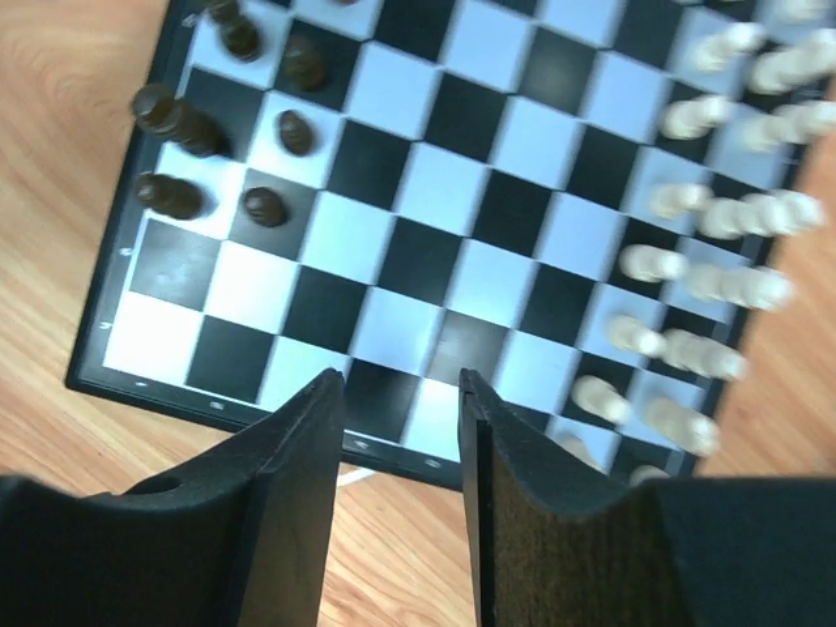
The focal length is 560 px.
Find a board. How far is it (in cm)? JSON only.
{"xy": [434, 271], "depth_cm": 24.1}
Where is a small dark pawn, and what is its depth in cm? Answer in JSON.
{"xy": [264, 208], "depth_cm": 21.7}
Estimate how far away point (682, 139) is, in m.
0.25
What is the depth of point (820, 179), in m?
0.27
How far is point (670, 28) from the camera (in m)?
0.24
